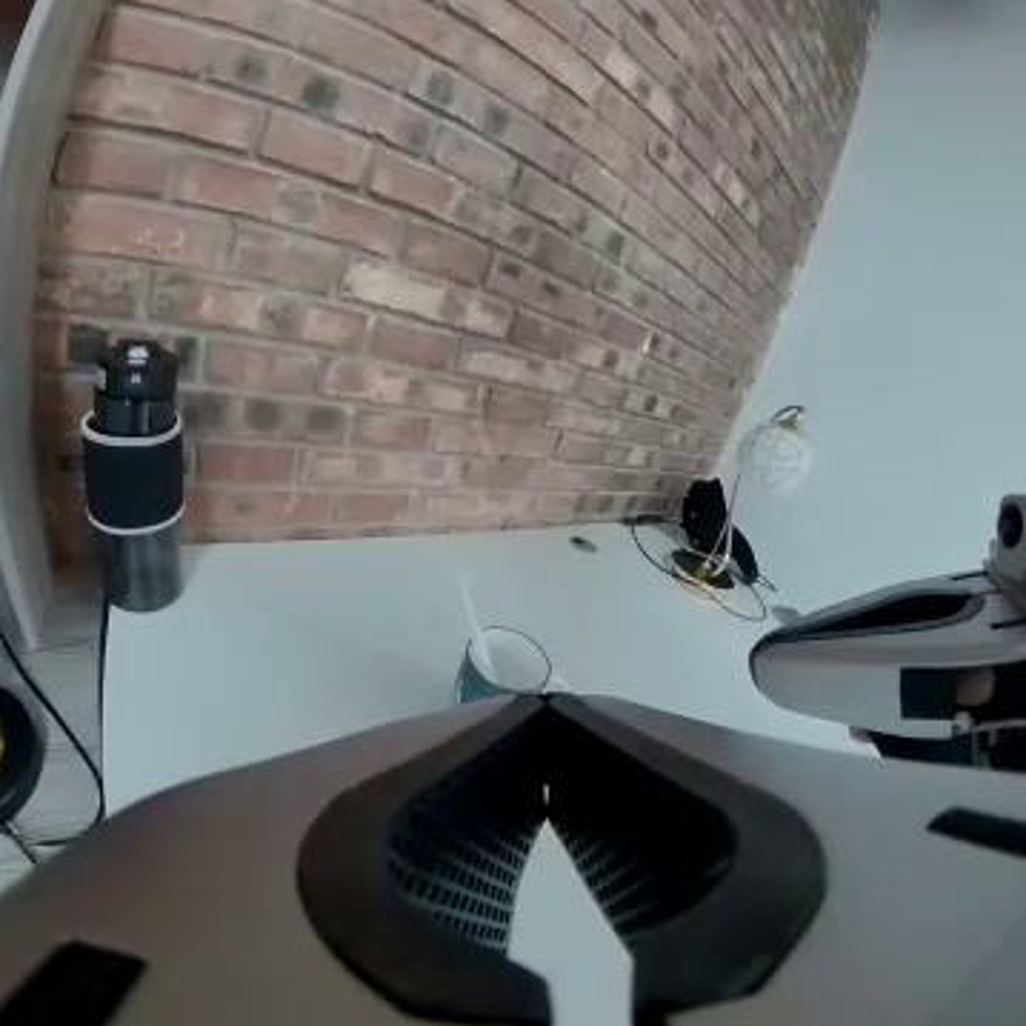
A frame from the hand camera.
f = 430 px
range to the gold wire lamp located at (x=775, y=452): 684 mm
